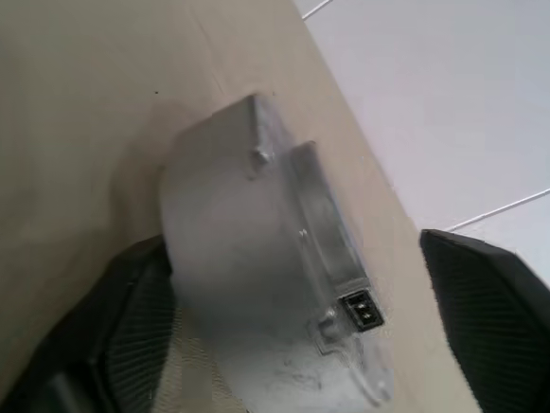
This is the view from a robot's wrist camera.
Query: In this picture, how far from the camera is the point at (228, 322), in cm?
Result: Roughly 8.1 cm.
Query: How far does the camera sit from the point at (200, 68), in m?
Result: The depth is 0.174 m.
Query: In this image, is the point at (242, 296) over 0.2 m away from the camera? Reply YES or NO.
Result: NO.
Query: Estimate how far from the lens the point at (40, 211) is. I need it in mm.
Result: 83 mm or so.
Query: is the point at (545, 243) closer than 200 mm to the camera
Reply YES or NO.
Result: NO.
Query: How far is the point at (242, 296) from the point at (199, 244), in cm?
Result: That's roughly 1.4 cm.
